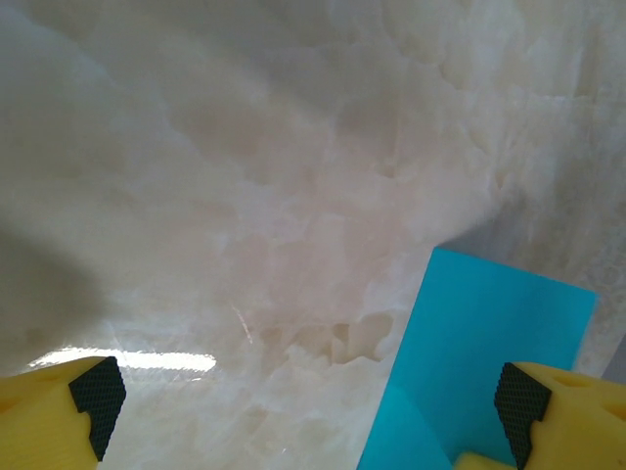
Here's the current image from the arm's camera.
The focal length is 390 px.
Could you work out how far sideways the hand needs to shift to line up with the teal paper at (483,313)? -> Right 8.2 cm.
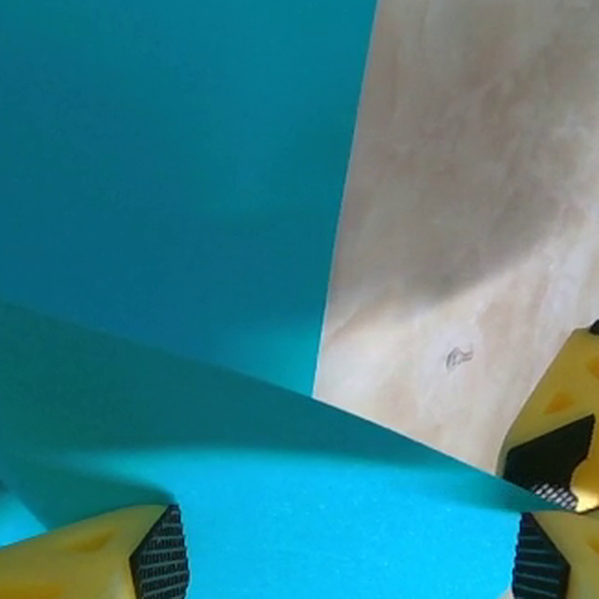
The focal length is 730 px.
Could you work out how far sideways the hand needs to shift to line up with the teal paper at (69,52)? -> Left 3.5 cm.
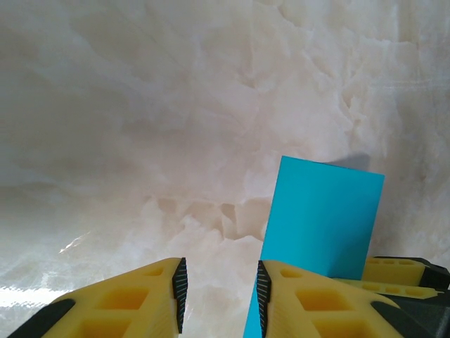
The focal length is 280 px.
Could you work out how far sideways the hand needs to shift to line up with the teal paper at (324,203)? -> Right 7.0 cm.
